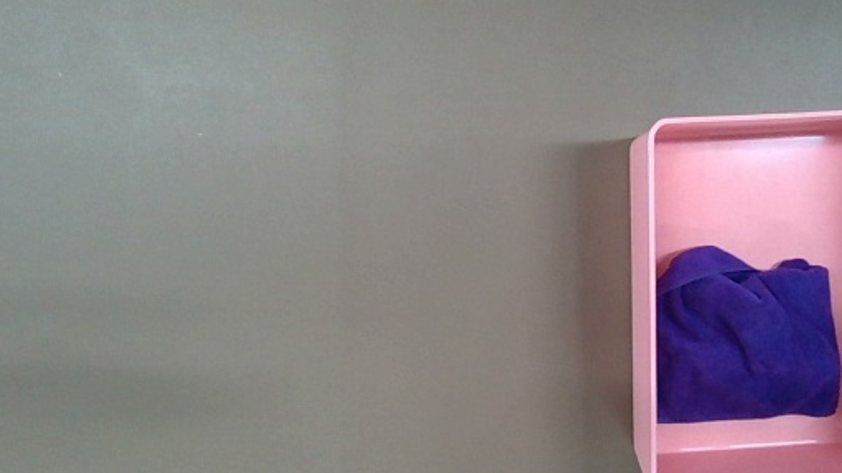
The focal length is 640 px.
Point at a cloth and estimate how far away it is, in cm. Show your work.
Location: (745, 335)
Opposite edges: (746, 263), (749, 417)
Span in the image = √((749 − 746)² + (417 − 263)²) = 154 px
Actual span ≈ 14.7 cm
Depth = focal length × actual span ÷ span in the image = 640 × 14.7 ÷ 154 = 61.1 cm
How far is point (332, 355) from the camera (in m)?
0.594
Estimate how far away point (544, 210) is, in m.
0.571
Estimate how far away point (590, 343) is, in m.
0.595
